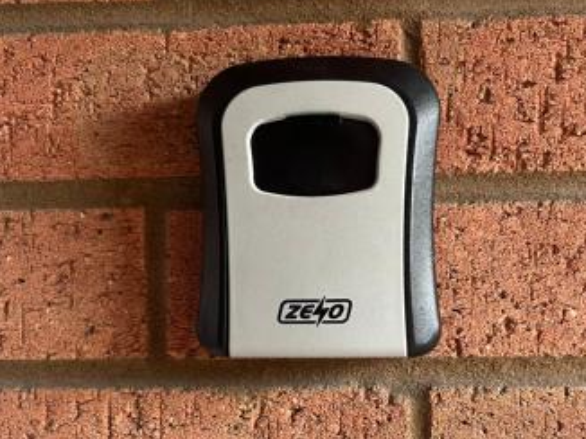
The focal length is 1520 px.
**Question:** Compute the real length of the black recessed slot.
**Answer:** 4.9 centimetres

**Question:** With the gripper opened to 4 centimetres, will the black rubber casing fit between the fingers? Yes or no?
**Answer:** no

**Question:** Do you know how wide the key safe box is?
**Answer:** 8.9 centimetres

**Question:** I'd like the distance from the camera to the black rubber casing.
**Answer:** 60.0 centimetres

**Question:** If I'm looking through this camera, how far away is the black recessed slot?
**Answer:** 59.9 centimetres

